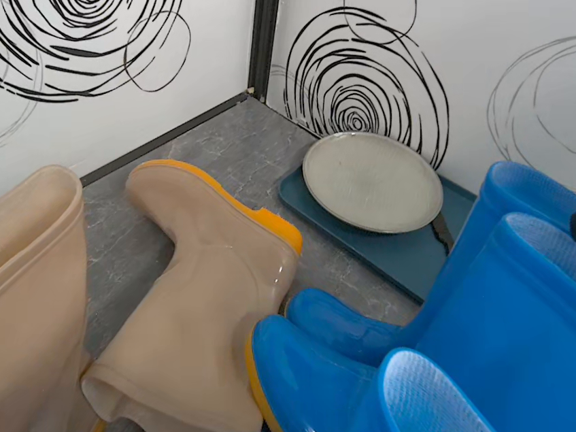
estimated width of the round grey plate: 8 inches
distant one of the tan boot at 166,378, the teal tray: the teal tray
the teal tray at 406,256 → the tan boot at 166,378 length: 14 inches
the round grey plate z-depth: 27 inches
